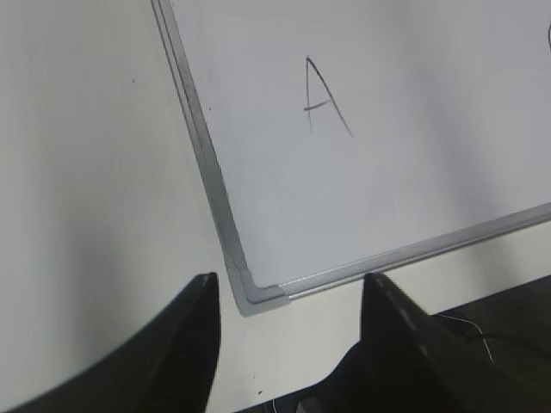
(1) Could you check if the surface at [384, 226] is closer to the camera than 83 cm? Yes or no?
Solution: Yes
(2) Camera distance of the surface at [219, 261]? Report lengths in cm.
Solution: 41.0
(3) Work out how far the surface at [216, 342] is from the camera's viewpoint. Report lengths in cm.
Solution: 11.7
